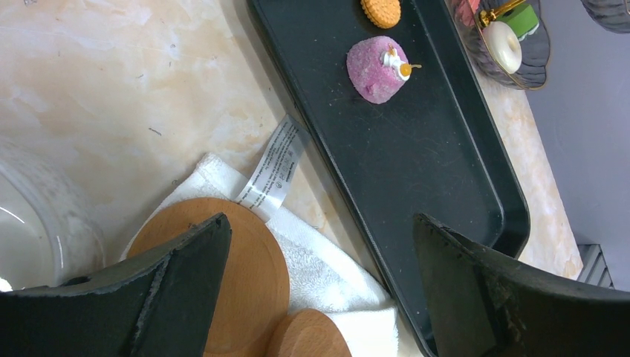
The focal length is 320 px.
If a marble started at the white doughnut and rolled straight toward the left edge of the photo, would it cross the photo's centre line?
a) yes
b) no
a) yes

Looking through the camera, which side of the white doughnut does the ridged orange biscuit sit on, right or left?
a) left
b) right
a) left

In a left-right flipped copy of this image, is the gripper to the left or right of the ridged orange biscuit?
a) right
b) left
a) right

